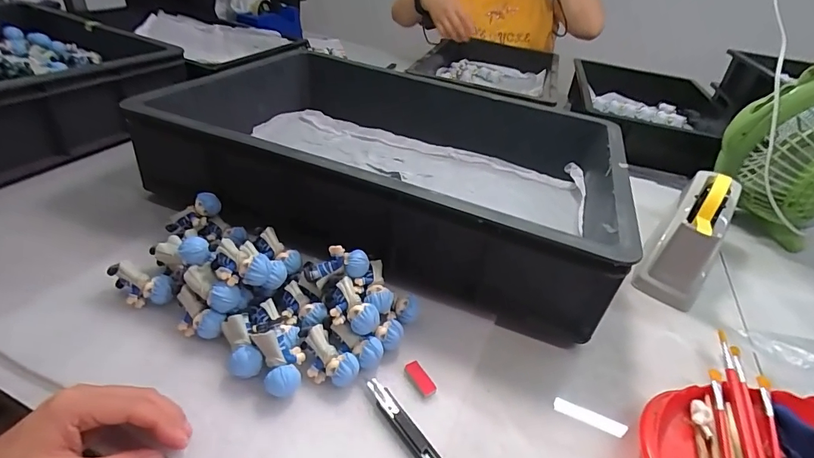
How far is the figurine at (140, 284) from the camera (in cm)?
40.8
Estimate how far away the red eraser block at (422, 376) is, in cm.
38.1
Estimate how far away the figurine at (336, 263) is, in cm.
41.3
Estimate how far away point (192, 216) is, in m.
0.471
